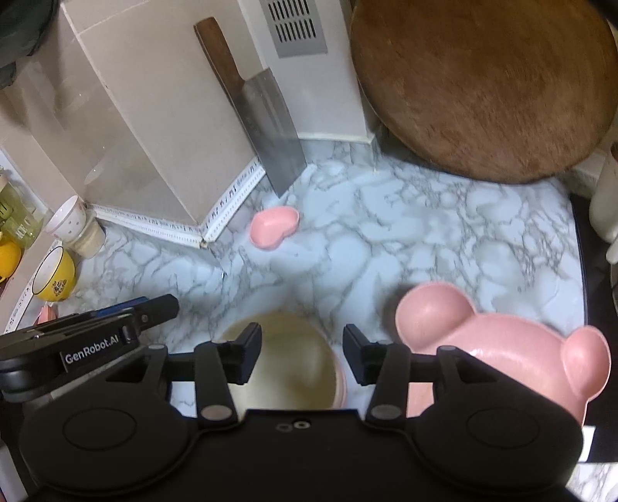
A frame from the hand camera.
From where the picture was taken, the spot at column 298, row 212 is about 43.9 cm away.
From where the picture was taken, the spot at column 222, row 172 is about 37.4 cm away.
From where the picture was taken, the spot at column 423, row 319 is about 25.0 cm away.
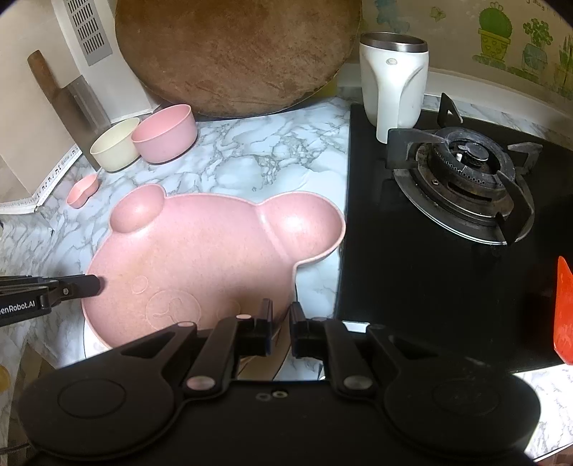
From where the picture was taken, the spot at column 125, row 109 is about 43.2 cm away.
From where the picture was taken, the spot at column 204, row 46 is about 31.5 cm away.
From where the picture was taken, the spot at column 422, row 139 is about 23.8 cm away.
